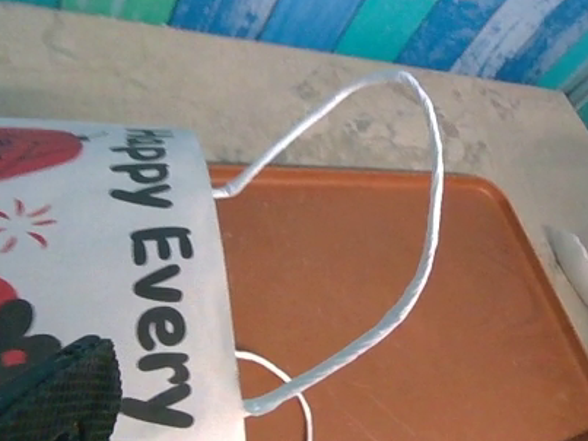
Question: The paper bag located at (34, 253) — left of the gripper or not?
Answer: yep

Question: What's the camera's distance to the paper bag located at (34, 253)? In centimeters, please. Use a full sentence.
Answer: From the viewpoint of this photo, the paper bag located at (34, 253) is 17.3 centimeters away.

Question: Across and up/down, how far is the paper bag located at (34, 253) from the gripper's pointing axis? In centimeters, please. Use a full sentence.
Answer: The in-plane displacement from the gripper axis to the paper bag located at (34, 253) amounts to 10.5 centimeters left and 3.0 centimeters down.

